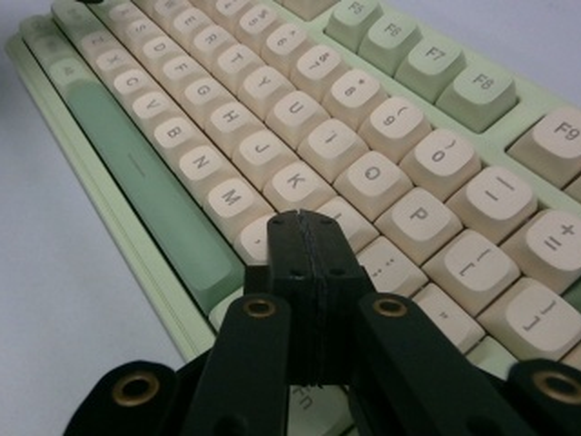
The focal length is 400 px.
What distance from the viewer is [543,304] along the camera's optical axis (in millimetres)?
100

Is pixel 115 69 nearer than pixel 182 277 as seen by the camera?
No

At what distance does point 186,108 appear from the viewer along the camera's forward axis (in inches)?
6.11

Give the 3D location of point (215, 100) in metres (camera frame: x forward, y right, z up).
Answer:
(0.151, -0.029, 0.045)

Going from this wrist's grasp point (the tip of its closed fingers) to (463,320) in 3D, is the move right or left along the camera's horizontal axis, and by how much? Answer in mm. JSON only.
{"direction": "right", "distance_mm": 42}

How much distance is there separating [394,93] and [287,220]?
7.2 centimetres

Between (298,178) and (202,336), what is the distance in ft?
0.185

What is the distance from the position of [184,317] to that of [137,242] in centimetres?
3.2

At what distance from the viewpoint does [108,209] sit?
0.447ft

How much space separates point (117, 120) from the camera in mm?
151

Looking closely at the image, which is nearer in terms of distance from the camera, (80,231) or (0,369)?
(0,369)

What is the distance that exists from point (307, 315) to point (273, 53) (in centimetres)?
11.6

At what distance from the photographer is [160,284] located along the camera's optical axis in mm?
116

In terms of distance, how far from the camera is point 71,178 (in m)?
0.172

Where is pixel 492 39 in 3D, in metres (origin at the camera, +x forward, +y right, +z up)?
(0.184, 0.091, 0.081)

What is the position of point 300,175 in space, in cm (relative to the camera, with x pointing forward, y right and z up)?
(12.8, 0.3, 1.4)

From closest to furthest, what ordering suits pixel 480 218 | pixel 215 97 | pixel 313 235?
pixel 313 235, pixel 480 218, pixel 215 97

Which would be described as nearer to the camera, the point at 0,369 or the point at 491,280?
the point at 491,280

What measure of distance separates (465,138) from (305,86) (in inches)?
2.31

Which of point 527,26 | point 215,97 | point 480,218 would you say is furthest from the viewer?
point 527,26

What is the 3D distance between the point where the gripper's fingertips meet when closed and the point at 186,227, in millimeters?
35

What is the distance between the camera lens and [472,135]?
0.431 feet

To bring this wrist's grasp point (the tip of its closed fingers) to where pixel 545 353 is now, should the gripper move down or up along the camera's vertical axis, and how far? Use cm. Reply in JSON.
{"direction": "down", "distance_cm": 2.3}

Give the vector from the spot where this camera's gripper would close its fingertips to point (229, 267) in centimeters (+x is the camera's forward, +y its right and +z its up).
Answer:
(0.1, -1.9, -0.6)

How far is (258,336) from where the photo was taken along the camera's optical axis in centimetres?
6.3

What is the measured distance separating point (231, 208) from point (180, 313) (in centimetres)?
3.6

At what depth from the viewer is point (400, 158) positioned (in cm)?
12.9
